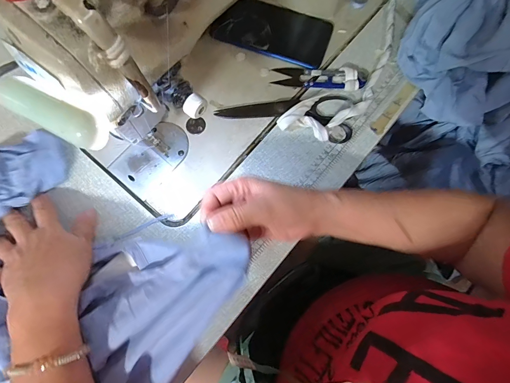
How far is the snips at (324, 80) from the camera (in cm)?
39.6
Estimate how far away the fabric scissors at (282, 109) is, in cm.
37.9
